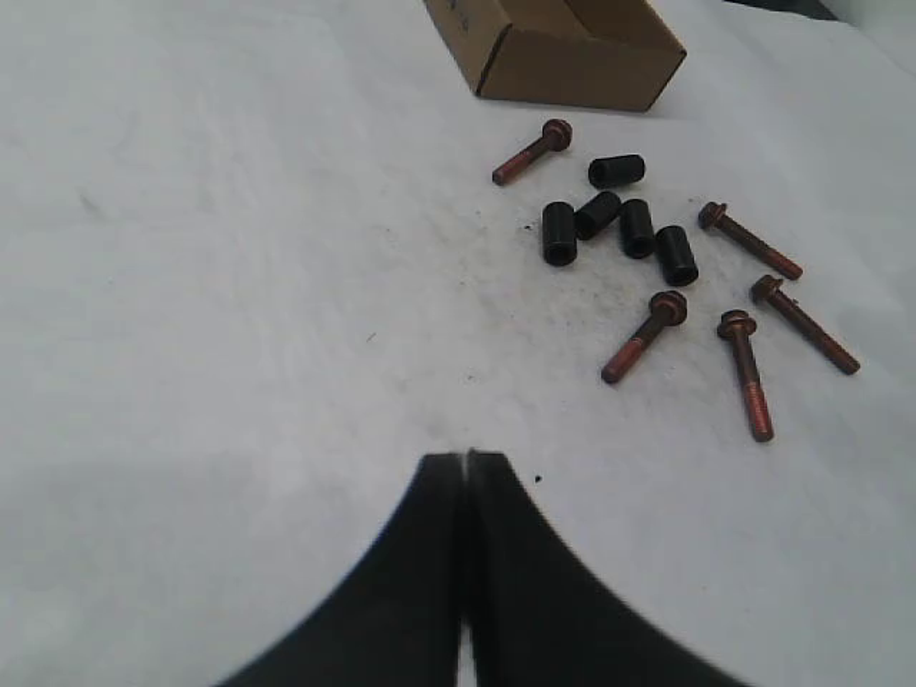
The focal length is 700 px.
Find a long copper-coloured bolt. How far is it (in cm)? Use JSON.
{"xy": [767, 292], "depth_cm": 40.2}
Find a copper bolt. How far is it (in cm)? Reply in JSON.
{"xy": [554, 139], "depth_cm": 42.5}
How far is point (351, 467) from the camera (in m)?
0.251
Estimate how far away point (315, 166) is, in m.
0.341
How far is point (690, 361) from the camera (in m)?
0.357
